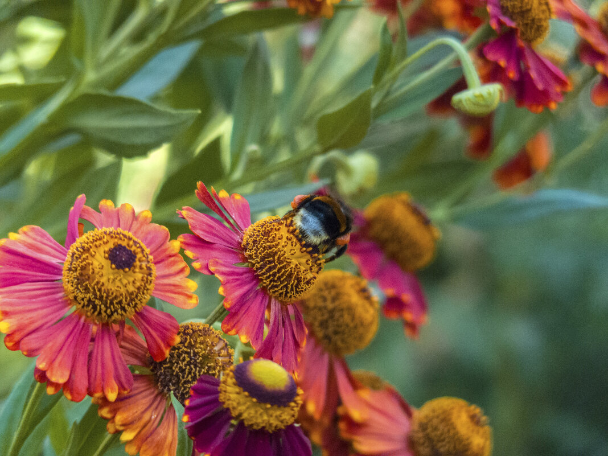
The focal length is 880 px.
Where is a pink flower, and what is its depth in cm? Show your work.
Location: (253, 271)
Edge pixels: (200, 182), (295, 366)
Size in the image = √((295 − 200)² + (366 − 182)²) = 207 px
Real size ≈ 4.2 cm
Depth = focal length × real size / size in the image = 880 × 4.2 / 207 = 17.9 cm
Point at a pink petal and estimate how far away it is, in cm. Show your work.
Location: (107, 366)
Edge pixels: (103, 324), (112, 401)
Size in the image = √((112 − 103)² + (401 − 324)²) = 78 px
Real size ≈ 1.4 cm
Depth = focal length × real size / size in the image = 880 × 1.4 / 78 = 15.8 cm
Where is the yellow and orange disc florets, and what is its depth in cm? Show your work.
Location: (108, 274)
Edge pixels: (101, 229), (116, 321)
Size in the image = √((116 − 101)² + (321 − 229)²) = 93 px
Real size ≈ 1.8 cm
Depth = focal length × real size / size in the image = 880 × 1.8 / 93 = 17.0 cm
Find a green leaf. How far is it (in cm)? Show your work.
Location: (124, 123)
Edge pixels: (63, 116), (190, 123)
Size in the image = √((190 − 63)² + (123 − 116)²) = 127 px
Real size ≈ 3.1 cm
Depth = focal length × real size / size in the image = 880 × 3.1 / 127 = 21.5 cm
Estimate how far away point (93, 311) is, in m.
0.167
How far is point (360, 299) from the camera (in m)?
0.228
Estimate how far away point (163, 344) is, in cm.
16.5
